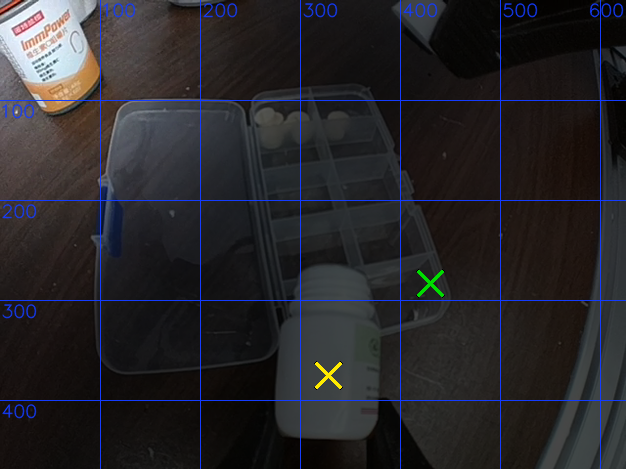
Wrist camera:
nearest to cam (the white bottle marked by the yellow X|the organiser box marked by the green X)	the white bottle
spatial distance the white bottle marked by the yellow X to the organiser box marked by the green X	8 cm
